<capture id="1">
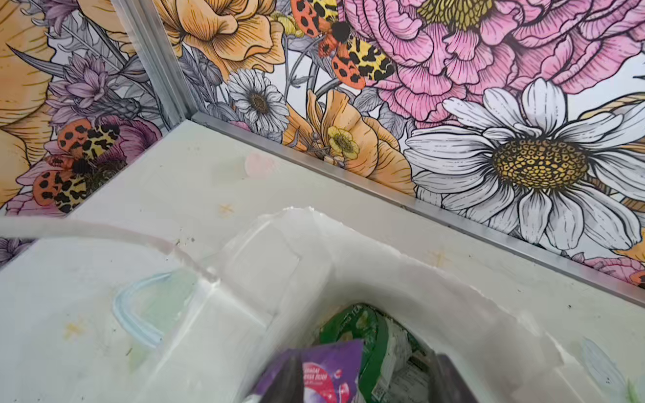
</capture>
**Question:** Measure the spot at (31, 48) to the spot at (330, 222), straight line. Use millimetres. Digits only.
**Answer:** 523

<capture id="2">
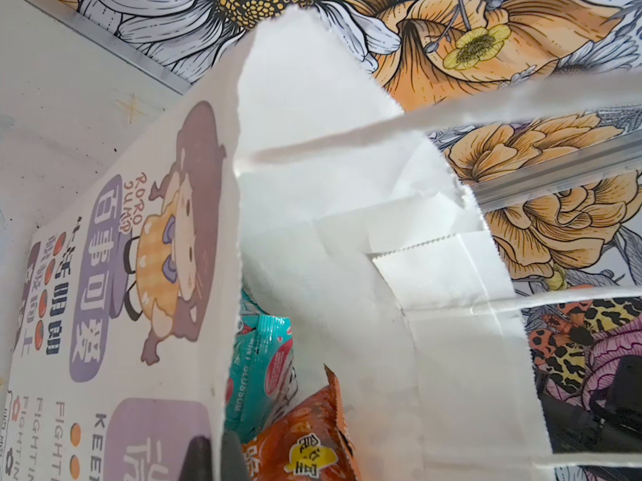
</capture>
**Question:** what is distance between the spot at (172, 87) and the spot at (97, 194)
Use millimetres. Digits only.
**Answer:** 315

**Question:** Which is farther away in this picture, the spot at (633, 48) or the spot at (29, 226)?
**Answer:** spot at (633, 48)

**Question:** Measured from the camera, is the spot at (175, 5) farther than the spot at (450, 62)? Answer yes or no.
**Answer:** no

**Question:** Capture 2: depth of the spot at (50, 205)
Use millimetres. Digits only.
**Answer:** 278

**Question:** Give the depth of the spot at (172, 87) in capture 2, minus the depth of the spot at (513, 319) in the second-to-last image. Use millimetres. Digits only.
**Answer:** 295

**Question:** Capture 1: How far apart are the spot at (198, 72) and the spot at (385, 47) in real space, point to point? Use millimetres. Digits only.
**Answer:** 386

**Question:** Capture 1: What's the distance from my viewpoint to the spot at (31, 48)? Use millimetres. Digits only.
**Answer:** 484

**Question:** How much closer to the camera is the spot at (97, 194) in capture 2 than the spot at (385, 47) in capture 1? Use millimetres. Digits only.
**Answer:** 198

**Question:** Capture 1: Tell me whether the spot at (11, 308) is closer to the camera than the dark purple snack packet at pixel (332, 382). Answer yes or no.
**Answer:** no

